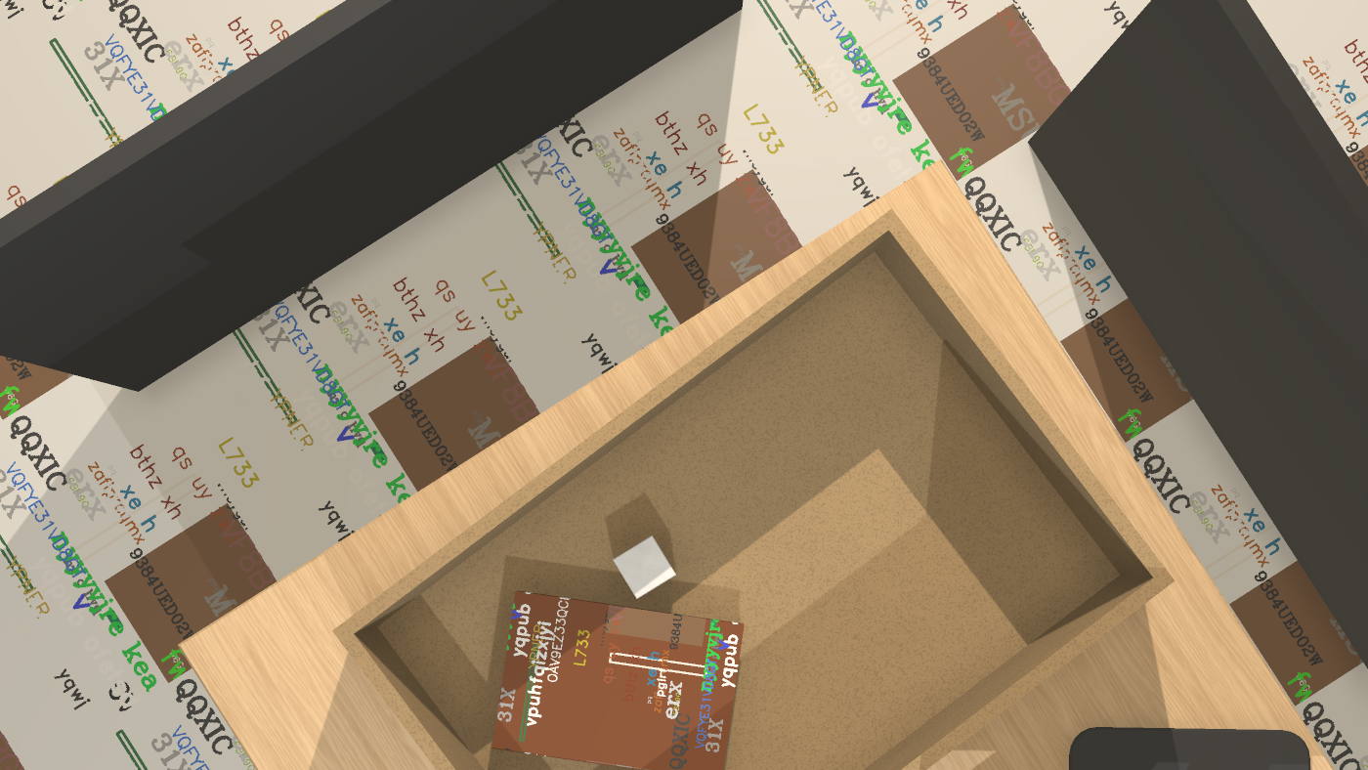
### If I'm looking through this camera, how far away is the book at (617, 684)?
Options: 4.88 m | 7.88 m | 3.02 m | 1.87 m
3.02 m

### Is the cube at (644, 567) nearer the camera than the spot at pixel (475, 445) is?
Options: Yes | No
Yes

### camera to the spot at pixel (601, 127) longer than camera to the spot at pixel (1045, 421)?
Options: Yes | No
Yes

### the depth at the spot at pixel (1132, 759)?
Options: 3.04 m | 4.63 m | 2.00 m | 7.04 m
3.04 m

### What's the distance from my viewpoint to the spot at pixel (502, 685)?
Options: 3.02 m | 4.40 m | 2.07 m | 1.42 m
3.02 m

